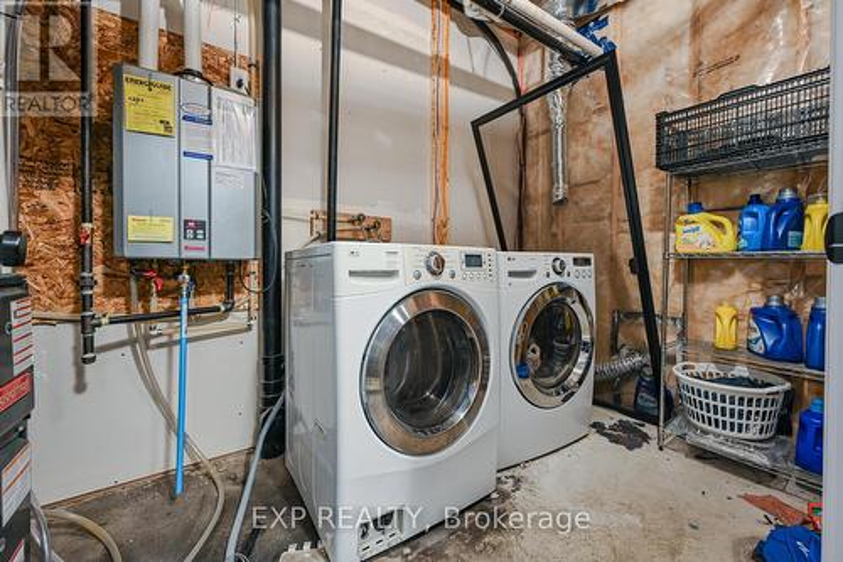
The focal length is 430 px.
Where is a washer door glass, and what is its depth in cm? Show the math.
Location: (425, 372)
Edge pixels: (407, 453), (444, 291)
Span in pixels = sqrt((444 - 407)**2 + (453 - 291)**2) = 166 px
Real span ~ 61.7 cm
Depth = focal length * real span / span in pixels = 430 * 61.7 / 166 = 159.8 cm
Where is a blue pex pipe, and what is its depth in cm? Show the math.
Location: (182, 389)
Edge pixels: (177, 497), (187, 282)
Span in pixels = sqrt((187 - 177)**2 + (497 - 282)**2) = 215 px
Real span ~ 81.3 cm
Depth = focal length * real span / span in pixels = 430 * 81.3 / 215 = 162.6 cm
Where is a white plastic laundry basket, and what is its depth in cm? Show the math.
Location: (730, 400)
Edge pixels: (678, 383), (778, 416)
Span in pixels = sqrt((778 - 678)**2 + (416 - 383)**2) = 105 px
Real span ~ 43.9 cm
Depth = focal length * real span / span in pixels = 430 * 43.9 / 105 = 179.8 cm
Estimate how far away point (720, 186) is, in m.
2.15
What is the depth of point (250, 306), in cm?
199.2
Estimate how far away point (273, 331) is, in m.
1.97
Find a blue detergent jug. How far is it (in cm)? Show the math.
Location: (811, 437)
Edge pixels: (808, 470), (815, 399)
Span in pixels = sqrt((815 - 808)**2 + (470 - 399)**2) = 71 px
Real span ~ 27.5 cm
Depth = focal length * real span / span in pixels = 430 * 27.5 / 71 = 166.5 cm
